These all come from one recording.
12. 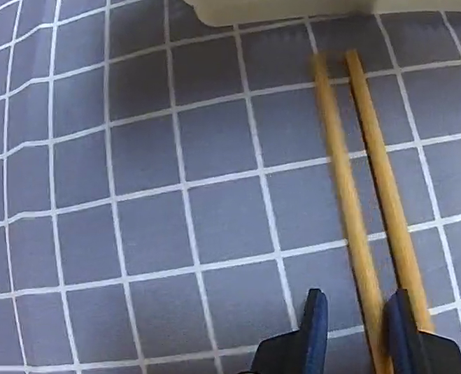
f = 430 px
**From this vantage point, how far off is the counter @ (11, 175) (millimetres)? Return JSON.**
{"result_mm": 159}

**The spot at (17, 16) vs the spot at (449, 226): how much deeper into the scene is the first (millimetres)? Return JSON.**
{"result_mm": 57}

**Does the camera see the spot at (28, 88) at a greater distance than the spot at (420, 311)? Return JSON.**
{"result": true}

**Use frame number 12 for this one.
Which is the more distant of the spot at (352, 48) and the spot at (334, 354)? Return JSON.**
{"result": "spot at (352, 48)"}

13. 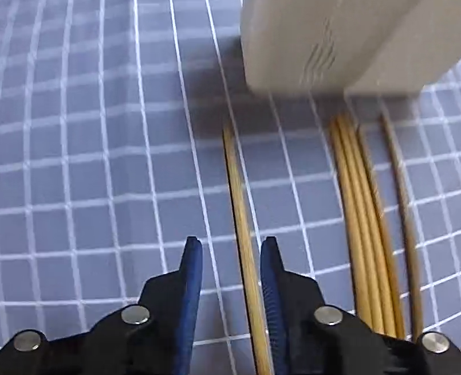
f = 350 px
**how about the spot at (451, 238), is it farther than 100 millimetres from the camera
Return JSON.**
{"result": true}

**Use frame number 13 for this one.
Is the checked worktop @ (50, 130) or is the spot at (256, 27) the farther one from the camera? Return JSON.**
{"result": "checked worktop @ (50, 130)"}

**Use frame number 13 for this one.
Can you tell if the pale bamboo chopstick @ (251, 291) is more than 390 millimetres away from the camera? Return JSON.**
{"result": false}

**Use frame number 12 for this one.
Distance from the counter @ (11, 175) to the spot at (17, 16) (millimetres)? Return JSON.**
{"result_mm": 80}

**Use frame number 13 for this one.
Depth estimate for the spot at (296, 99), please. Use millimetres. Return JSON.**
{"result_mm": 216}

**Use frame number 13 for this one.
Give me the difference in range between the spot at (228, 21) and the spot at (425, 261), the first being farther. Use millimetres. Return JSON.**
{"result_mm": 30}

